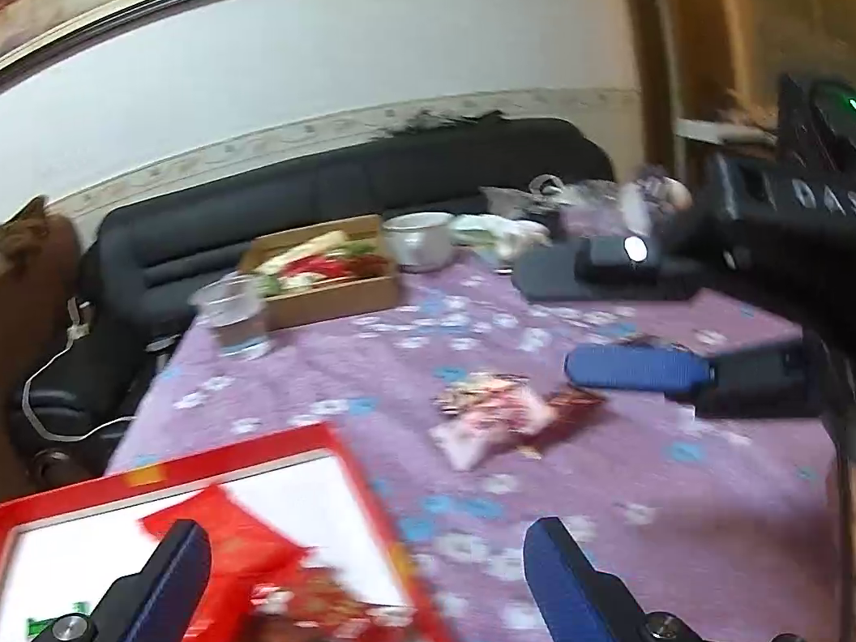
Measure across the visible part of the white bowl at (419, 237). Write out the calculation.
Actual size ≈ 9.1 cm
Edges: (385, 243), (454, 243)
Size in the image = 454 − 385 = 69 px
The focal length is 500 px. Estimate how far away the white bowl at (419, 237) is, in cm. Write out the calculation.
Depth = focal length × actual size / size in the image = 500 × 9.1 / 69 = 65.9 cm
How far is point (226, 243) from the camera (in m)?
1.532
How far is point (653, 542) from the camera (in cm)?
23.6
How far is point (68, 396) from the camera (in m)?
1.131
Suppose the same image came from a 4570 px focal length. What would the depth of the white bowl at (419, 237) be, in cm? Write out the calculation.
Depth = focal length × actual size / size in the image = 4570 × 9.1 / 69 = 602.7 cm
